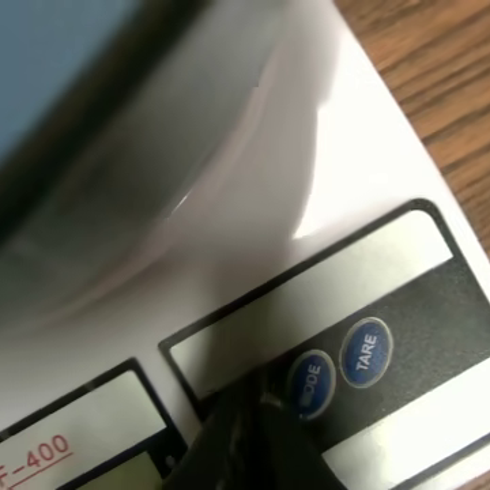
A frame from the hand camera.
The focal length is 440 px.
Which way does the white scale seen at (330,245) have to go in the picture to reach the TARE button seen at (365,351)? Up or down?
Down.
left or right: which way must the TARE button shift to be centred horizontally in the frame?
Left.
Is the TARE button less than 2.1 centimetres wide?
Yes.
